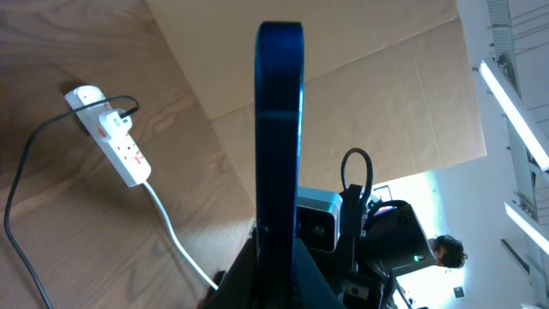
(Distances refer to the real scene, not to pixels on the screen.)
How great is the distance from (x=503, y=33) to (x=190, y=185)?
3501 mm

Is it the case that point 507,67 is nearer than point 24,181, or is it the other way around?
point 24,181

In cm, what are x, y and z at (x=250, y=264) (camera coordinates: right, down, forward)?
(-0.7, 2.9, 7.3)

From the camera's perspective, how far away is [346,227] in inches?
11.05

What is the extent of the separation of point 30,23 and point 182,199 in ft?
1.462

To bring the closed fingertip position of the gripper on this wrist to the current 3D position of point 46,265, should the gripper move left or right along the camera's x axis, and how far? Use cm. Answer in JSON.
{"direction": "left", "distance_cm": 32.1}

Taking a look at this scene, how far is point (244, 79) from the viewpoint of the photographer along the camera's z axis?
0.862m

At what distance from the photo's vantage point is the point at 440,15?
26.69 inches

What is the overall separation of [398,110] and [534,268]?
454.5cm

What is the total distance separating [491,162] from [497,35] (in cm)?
149.8

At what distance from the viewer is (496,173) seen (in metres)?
3.475

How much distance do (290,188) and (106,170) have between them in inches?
22.21

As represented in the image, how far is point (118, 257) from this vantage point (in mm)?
488

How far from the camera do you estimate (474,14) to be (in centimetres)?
293.7

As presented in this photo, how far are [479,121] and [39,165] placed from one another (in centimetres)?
100.4

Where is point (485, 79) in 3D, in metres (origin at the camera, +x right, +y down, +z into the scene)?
(2.334, -0.840, 3.075)

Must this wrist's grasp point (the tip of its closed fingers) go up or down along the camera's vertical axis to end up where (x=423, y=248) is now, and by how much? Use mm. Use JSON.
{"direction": "down", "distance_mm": 52}

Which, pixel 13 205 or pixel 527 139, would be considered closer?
pixel 13 205

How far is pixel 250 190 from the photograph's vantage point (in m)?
1.042

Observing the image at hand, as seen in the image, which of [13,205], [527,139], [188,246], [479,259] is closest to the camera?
[13,205]

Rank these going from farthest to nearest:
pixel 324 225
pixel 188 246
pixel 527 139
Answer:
pixel 527 139, pixel 188 246, pixel 324 225

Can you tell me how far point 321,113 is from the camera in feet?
2.808

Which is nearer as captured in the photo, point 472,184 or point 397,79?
point 397,79

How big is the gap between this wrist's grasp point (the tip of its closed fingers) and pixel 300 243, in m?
0.014

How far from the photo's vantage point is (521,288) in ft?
13.246

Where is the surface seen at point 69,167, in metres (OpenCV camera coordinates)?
(-0.345, 0.022, 0.460)

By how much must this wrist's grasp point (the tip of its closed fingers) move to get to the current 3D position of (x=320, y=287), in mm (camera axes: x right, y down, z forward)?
(11, -4, -33)
